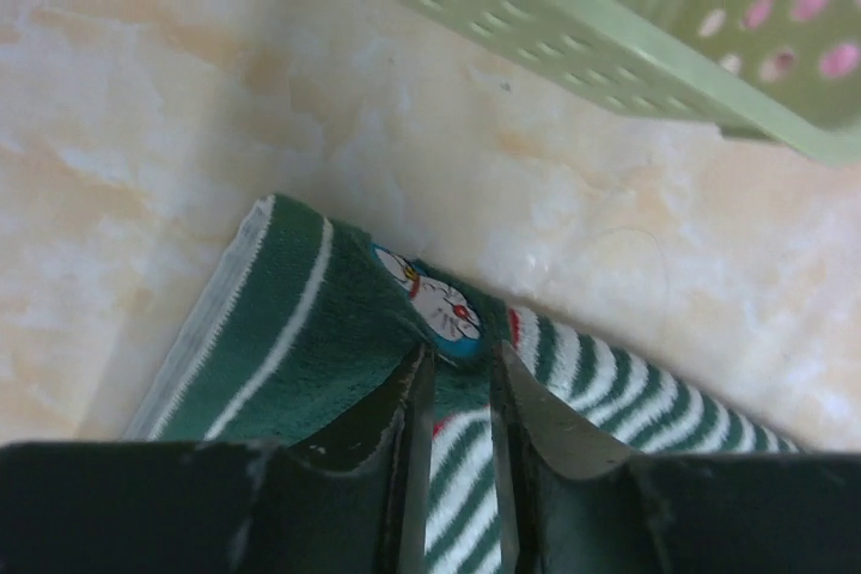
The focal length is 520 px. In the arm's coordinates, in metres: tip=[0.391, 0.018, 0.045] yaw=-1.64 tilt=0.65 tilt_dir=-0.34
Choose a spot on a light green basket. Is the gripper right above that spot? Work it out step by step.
Light green basket: at (694, 60)
Spot straight below the gripper: (460, 351)
Gap right in the image ≈ 0.027 m
Gap up in the image ≈ 0.071 m
Image right, in the arm's axes = (cos(yaw), sin(yaw)) = (cos(-1.64), sin(-1.64)) = (-0.069, -0.998)
Image up, in the arm's axes = (-sin(yaw), cos(yaw)) = (0.998, -0.069)
Move = gap right * image right + gap up * image up = 0.027 * (-0.069, -0.998) + 0.071 * (0.998, -0.069) = (0.069, -0.032) m
Goal = tip + move = (0.391, 0.018) + (0.069, -0.032) = (0.460, -0.014) m
Distance to move = sqrt(0.069^2 + (-0.032)^2) = 0.076 m
Lined up (within 0.02 m)? 0.076 >= 0.02, so no
